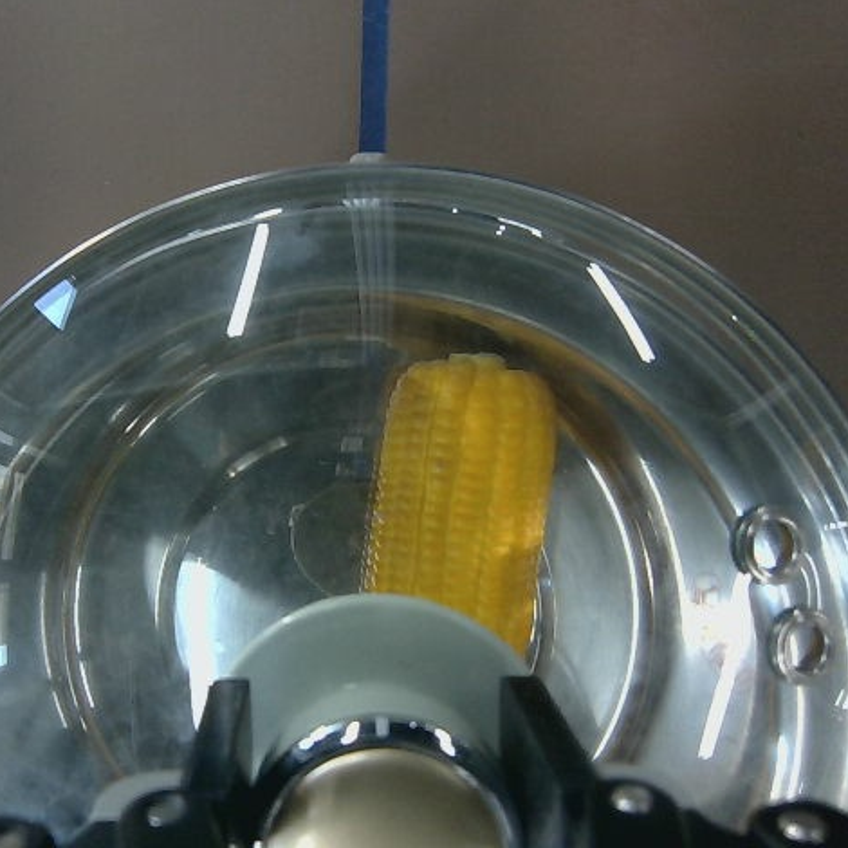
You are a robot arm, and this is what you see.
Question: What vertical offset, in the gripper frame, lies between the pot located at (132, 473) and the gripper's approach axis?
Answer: 3.3 cm up.

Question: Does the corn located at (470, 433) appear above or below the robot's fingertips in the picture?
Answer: Above.

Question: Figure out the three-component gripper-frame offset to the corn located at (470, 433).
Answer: 3.1 cm to the right / 4.7 cm up / 7.1 cm forward.

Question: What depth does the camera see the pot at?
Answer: 24.6 cm.

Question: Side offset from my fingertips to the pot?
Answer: 6.5 cm to the left.

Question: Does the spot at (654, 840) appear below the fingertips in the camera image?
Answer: Yes.

